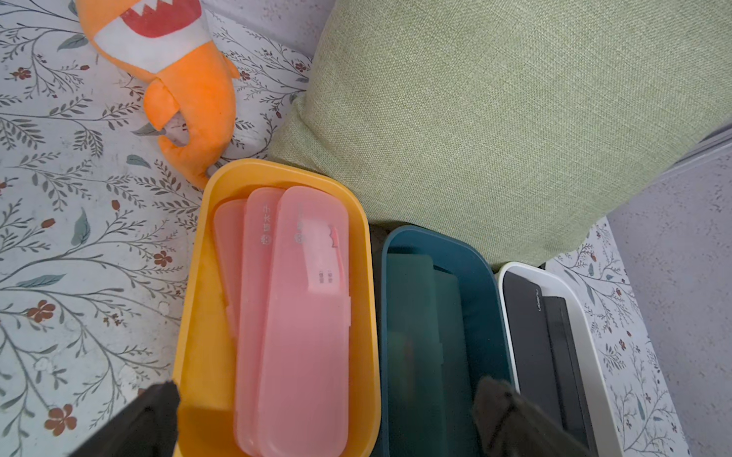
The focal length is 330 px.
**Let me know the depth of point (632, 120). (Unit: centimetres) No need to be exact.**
30

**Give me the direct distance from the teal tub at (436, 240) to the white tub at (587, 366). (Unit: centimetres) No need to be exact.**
25

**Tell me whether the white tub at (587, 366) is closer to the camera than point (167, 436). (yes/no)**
No

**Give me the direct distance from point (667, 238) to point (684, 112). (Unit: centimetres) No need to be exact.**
58

